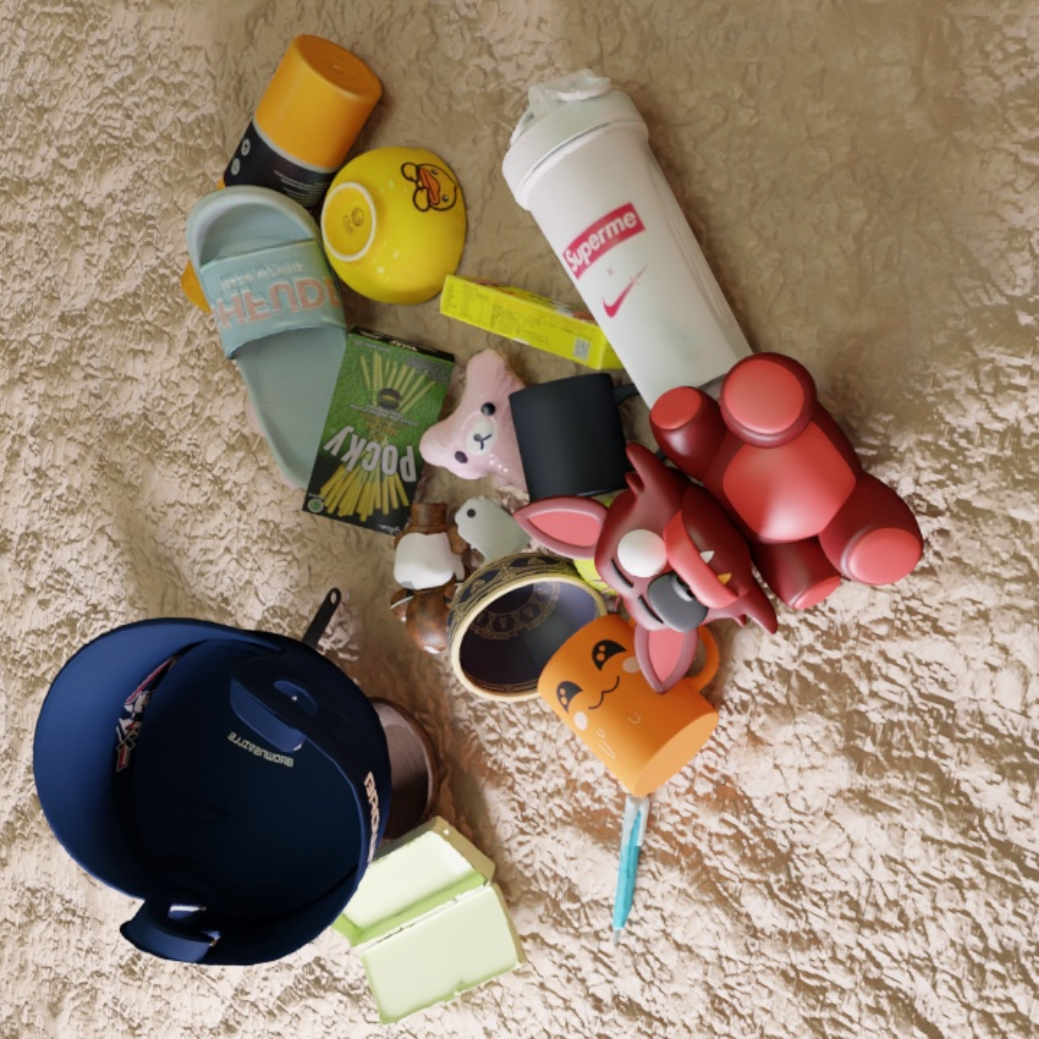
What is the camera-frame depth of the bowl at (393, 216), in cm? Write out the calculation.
Edges: (393, 146), (393, 304)
Actual size across the view ≈ 11.7 cm
Apparent size = 304 − 146 = 158 px
Focal length ≈ 1320 px
Distance from the camera = focal length × actual size / apparent size = 1320 × 11.7 / 158 = 97.7 cm
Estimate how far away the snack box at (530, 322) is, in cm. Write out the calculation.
Edges: (440, 294), (617, 357)
Actual size across the view ≈ 13.0 cm
Apparent size = √((617 − 440)² + (357 − 294)²) = 188 px
Distance from the camera = focal length × actual size / apparent size = 1320 × 13.0 / 188 = 91.3 cm
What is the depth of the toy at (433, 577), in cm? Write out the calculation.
Edges: (434, 502), (424, 651)
Actual size across the view ≈ 11.3 cm
Apparent size = √((434 − 424)² + (651 − 502)²) = 149 px
Distance from the camera = focal length × actual size / apparent size = 1320 × 11.3 / 149 = 100.1 cm
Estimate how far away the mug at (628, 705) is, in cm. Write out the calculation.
Edges: (585, 624), (701, 749)
Actual size across the view ≈ 11.3 cm
Apparent size = √((701 − 585)² + (749 − 624)²) = 171 px
Distance from the camera = focal length × actual size / apparent size = 1320 × 11.3 / 171 = 87.2 cm
